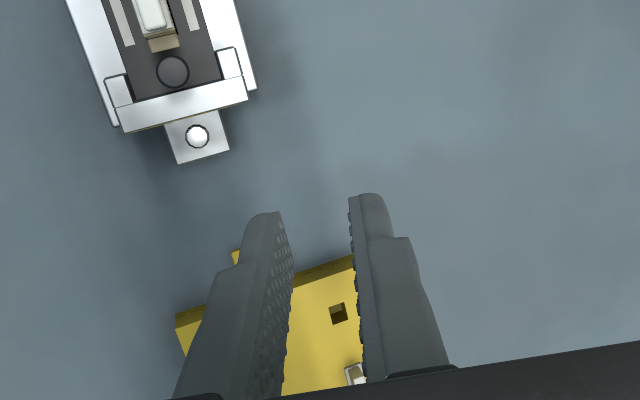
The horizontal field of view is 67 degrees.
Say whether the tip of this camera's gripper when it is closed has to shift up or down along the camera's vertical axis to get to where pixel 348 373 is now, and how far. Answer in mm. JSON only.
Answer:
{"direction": "down", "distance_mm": 77}

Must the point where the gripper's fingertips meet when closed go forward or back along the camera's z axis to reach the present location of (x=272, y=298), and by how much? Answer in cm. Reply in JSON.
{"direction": "back", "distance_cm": 3.5}

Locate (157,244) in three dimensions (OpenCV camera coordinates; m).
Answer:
(-0.073, 0.020, 0.217)

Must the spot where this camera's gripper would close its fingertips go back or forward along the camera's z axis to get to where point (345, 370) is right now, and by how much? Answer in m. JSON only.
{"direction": "forward", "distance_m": 0.090}

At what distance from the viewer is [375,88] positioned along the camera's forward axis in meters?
0.22

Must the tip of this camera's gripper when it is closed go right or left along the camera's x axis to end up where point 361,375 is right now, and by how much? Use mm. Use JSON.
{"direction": "right", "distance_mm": 20}

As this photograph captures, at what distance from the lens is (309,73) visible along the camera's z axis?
0.21 meters

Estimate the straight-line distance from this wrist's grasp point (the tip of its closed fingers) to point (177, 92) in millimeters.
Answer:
66

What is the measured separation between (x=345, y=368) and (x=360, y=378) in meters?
0.01

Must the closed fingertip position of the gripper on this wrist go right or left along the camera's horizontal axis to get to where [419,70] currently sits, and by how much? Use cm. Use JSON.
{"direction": "right", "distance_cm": 4.6}

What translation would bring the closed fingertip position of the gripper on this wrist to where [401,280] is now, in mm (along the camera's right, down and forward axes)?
(17, 7, -49)

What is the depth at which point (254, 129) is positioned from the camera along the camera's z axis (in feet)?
0.70

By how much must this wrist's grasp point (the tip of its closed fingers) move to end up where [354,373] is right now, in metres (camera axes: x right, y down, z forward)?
(0.017, 0.075, 0.085)

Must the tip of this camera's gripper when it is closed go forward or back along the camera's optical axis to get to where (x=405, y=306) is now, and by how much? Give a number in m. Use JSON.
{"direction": "back", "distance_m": 0.058}

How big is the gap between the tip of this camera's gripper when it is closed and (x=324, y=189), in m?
0.08

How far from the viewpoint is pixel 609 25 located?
246 mm

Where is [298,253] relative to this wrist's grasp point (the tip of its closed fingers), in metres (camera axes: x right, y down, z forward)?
(-0.011, 0.016, 0.083)

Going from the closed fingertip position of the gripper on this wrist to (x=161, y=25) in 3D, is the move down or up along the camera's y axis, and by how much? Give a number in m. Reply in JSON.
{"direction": "up", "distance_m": 0.057}
